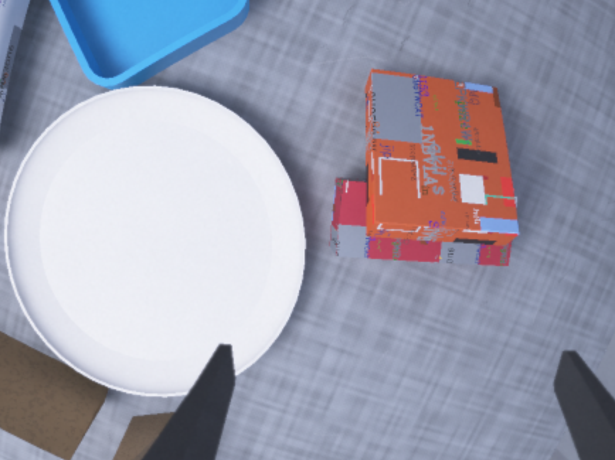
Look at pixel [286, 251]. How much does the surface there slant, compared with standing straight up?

about 58°

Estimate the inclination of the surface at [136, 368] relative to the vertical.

about 62°

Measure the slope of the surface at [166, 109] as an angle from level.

about 29°

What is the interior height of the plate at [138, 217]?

about 1.2cm

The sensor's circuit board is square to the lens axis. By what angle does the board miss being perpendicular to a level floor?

about 81°

